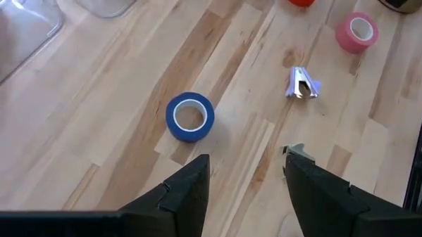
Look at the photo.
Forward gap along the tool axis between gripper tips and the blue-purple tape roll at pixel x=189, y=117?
20.0 centimeters

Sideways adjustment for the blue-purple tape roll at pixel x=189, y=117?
Left by 6.2 centimeters

